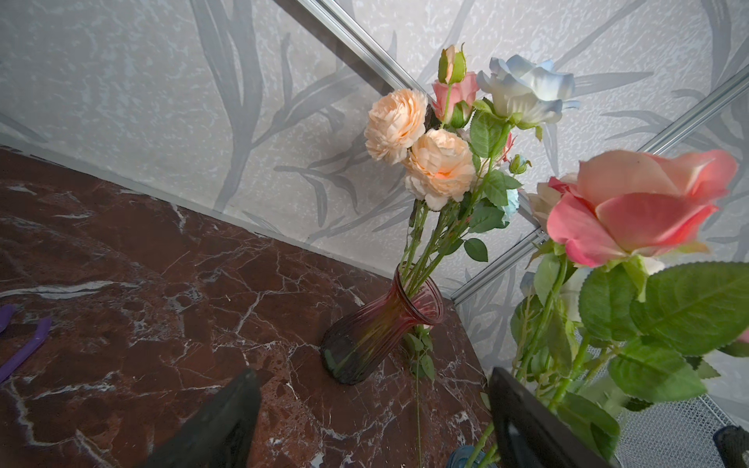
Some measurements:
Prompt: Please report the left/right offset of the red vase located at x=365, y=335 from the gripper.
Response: 1.2 centimetres to the left

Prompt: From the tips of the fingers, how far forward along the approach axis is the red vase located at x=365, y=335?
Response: 24.4 centimetres

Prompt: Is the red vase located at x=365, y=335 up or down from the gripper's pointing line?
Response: down

